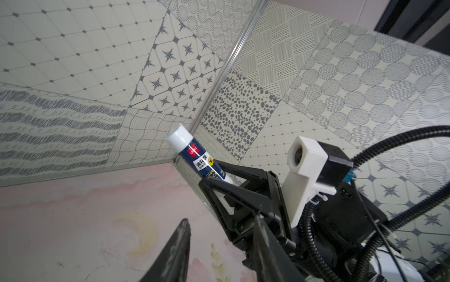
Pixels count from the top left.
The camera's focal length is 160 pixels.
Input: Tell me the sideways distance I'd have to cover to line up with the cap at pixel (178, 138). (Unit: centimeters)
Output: Left by 4.4 cm
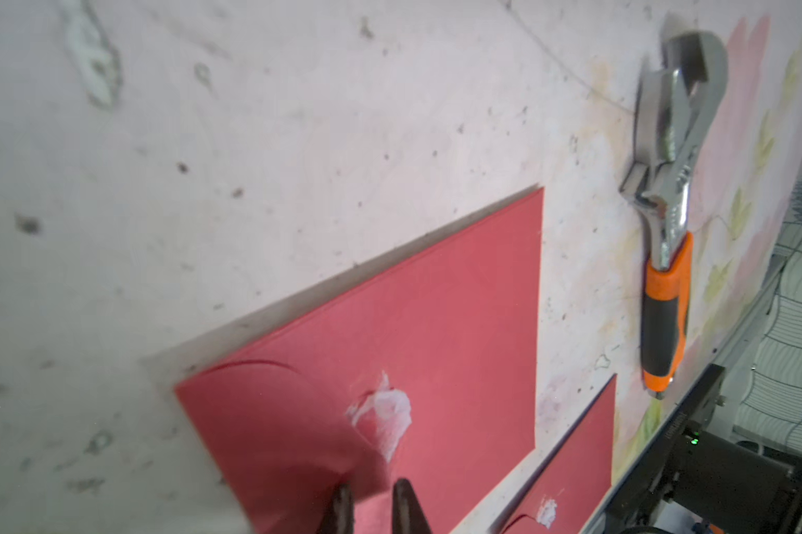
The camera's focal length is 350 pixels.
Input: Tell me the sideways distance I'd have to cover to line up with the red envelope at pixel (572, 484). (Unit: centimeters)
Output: Right by 11.5 cm
